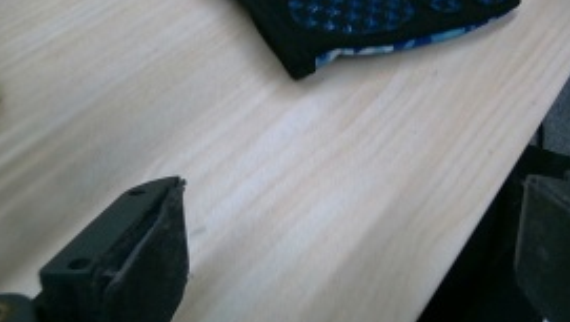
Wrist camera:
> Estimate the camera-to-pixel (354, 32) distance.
15.0 cm.
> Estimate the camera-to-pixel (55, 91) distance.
14.0 cm.
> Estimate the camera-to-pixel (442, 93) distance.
15.6 cm.
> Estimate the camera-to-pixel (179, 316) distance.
11.1 cm.
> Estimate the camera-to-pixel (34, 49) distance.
14.7 cm.
